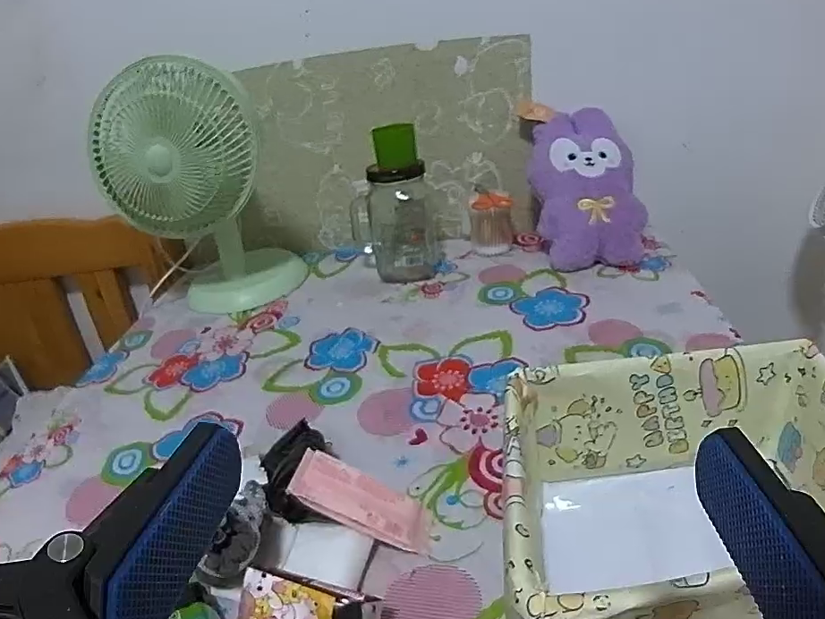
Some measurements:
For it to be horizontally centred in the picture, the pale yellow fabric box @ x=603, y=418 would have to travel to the left.
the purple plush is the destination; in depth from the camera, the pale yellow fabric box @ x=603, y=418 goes farther
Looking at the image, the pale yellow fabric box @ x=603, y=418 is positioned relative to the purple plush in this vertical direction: down.
